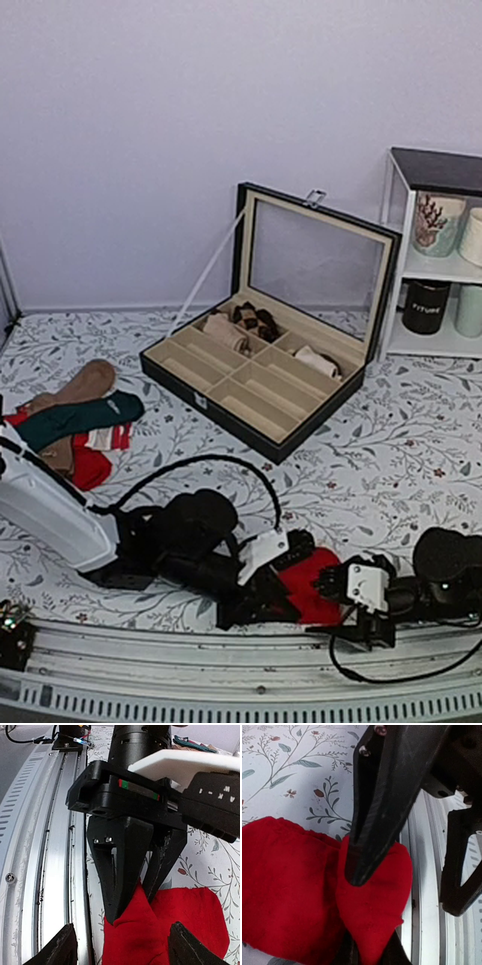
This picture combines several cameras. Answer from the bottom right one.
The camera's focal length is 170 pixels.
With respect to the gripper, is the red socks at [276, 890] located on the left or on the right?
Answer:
left
